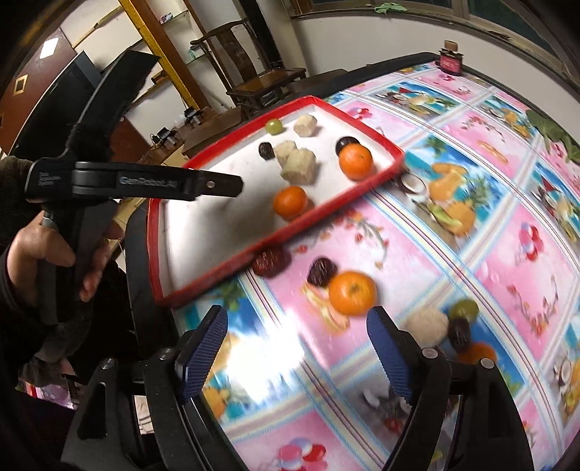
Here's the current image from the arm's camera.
Compute the depth of the pale chunk at 427,326 in camera coordinates. A rough figure will do.
Answer:
around 13 cm
I'd like the distance from the camera to the spot at pixel 214,181. A rough figure will do.
Answer:
around 16 cm
Can you measure the green grape at 463,310 to the spot at pixel 405,244? A rough figure will do.
Answer:
around 8 cm
